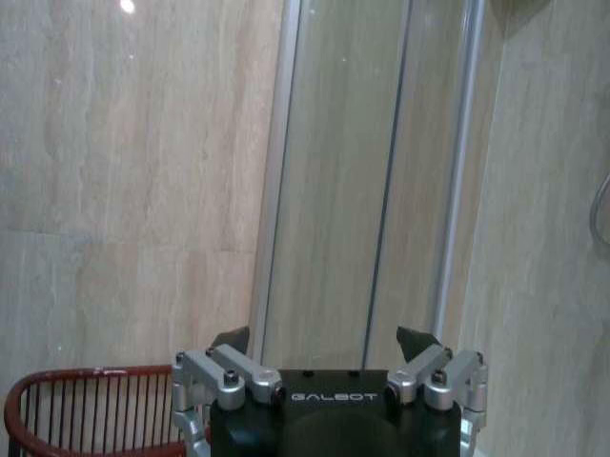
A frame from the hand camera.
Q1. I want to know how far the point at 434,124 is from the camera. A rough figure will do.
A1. The camera is 0.41 m from the point at 434,124.

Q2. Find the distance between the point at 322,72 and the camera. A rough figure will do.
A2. The point at 322,72 sits about 0.63 m away.

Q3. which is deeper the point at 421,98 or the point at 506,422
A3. The point at 506,422, by depth.

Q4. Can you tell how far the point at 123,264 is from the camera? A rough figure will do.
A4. I'd say 0.65 m.

